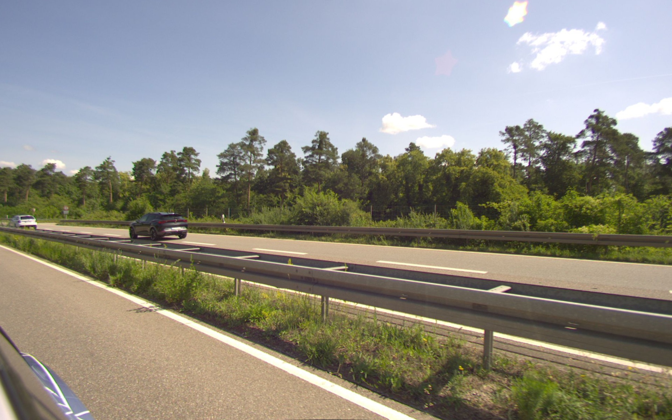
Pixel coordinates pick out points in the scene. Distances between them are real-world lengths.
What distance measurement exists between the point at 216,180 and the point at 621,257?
2837 inches

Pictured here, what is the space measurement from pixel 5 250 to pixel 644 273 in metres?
22.8

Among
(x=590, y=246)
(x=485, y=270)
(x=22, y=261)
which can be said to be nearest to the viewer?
(x=485, y=270)

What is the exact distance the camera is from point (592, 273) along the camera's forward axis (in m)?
7.40

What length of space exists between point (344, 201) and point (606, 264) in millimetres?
12965

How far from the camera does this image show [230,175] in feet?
244

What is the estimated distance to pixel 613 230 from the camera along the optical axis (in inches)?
401

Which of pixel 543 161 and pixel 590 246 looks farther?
pixel 543 161

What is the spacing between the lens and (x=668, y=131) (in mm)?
58150

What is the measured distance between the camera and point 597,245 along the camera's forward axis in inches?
407

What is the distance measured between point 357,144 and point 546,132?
40991 mm

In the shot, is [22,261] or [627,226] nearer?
[627,226]

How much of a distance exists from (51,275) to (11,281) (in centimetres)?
75

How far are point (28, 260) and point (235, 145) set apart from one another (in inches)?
2740

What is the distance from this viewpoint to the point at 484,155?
57524 millimetres

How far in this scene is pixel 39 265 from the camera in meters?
10.6

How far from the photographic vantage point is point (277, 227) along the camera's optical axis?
63.6 feet

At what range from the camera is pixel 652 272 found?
7466 mm

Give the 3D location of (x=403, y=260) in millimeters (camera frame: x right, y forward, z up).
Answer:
(2055, 9943, -1428)

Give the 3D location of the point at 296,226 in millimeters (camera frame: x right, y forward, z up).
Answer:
(-1779, 18303, -912)

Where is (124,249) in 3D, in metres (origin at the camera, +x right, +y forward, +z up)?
(-4.90, 8.30, -0.93)

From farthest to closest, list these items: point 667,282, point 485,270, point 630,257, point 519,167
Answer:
point 519,167 → point 630,257 → point 485,270 → point 667,282
